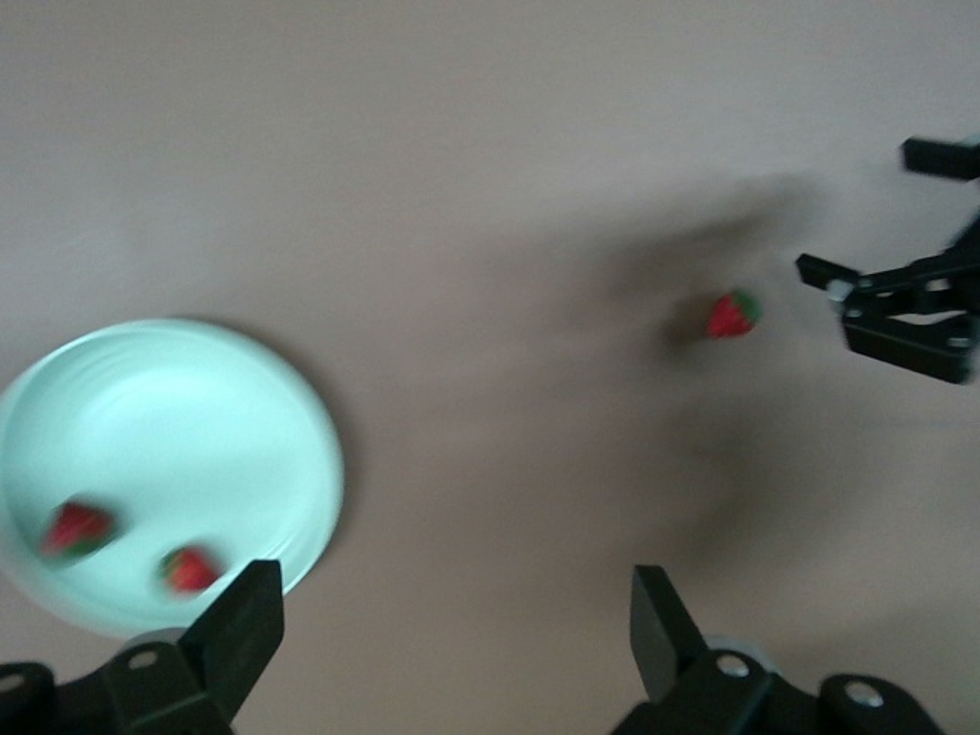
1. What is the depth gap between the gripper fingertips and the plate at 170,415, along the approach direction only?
0.206 m
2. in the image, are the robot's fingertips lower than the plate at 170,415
yes
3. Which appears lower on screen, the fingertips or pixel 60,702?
pixel 60,702
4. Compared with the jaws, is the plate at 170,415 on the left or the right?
left
